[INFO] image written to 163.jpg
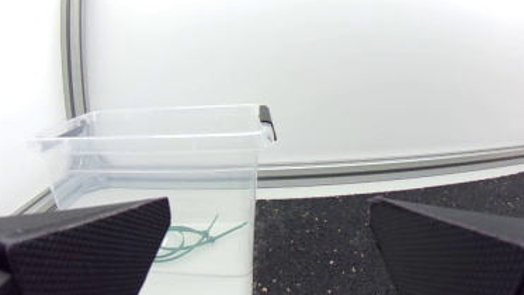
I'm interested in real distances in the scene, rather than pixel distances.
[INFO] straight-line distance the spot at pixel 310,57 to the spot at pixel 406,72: 208 millimetres
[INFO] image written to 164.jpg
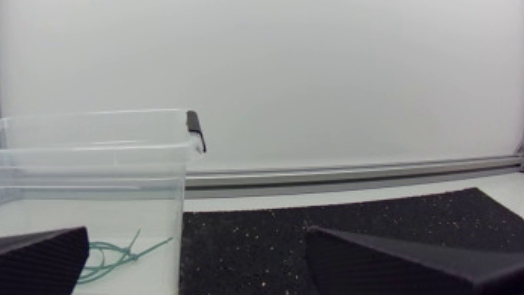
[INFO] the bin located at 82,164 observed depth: 261 millimetres
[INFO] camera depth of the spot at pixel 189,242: 426 millimetres
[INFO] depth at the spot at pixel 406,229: 479 millimetres
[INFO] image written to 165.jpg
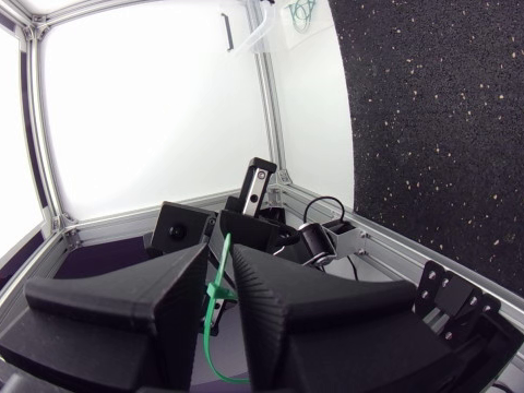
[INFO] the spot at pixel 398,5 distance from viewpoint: 255 millimetres
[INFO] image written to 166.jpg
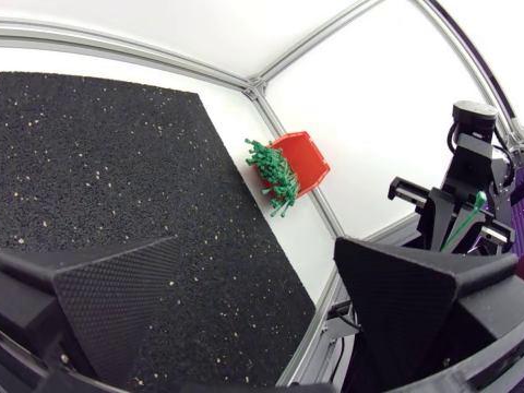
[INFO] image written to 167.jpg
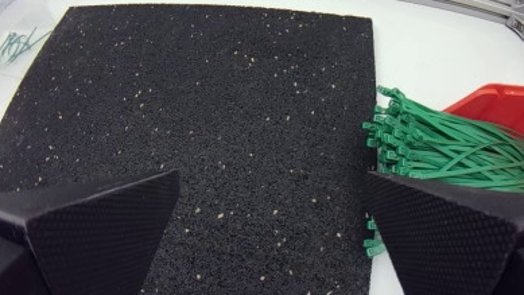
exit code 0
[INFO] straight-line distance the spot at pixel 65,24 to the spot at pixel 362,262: 640 millimetres
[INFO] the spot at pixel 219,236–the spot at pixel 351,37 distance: 330 millimetres
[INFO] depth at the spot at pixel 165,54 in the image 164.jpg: 555 millimetres
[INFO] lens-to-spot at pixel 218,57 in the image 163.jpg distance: 583 millimetres
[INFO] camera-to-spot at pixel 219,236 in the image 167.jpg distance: 319 millimetres
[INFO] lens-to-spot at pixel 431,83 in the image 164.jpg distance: 690 millimetres
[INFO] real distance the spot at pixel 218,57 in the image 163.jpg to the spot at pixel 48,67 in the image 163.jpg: 335 millimetres
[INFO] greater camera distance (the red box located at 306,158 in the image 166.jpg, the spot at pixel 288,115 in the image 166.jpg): The spot at pixel 288,115 in the image 166.jpg
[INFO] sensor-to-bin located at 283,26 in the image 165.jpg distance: 585 millimetres
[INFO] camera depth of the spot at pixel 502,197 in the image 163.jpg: 444 millimetres
